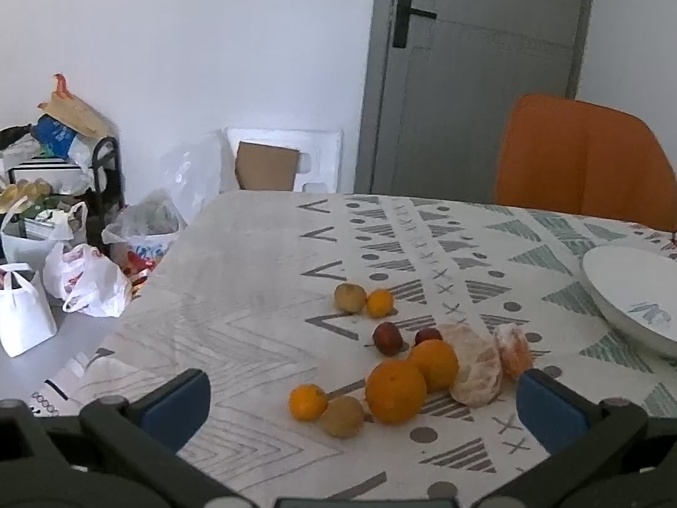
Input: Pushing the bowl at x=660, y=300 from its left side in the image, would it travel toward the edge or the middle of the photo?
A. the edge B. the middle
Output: A. the edge
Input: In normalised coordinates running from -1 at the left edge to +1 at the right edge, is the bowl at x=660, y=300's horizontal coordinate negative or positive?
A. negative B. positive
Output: B. positive
